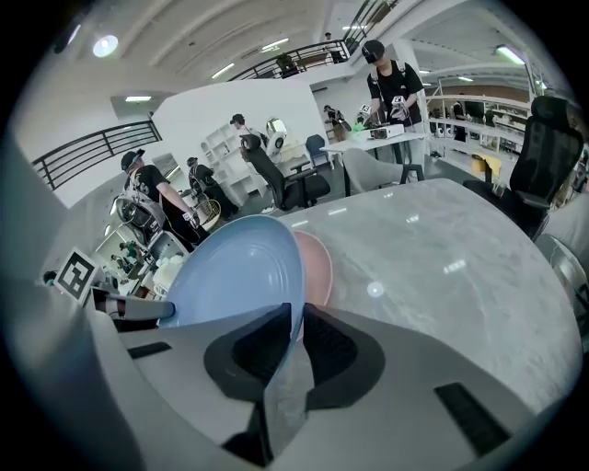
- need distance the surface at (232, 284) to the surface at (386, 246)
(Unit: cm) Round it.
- Around 26 centimetres.
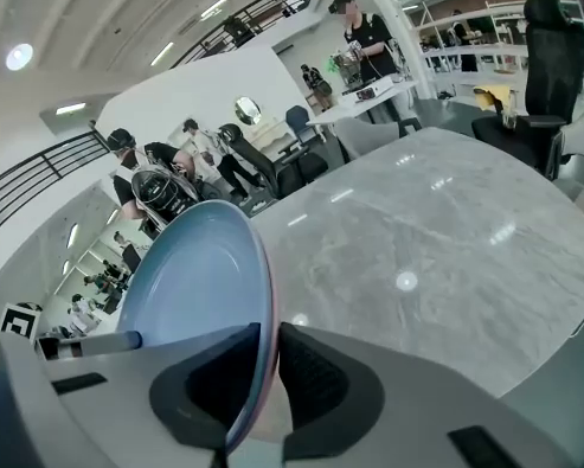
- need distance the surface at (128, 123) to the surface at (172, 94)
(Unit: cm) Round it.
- Around 121 centimetres.
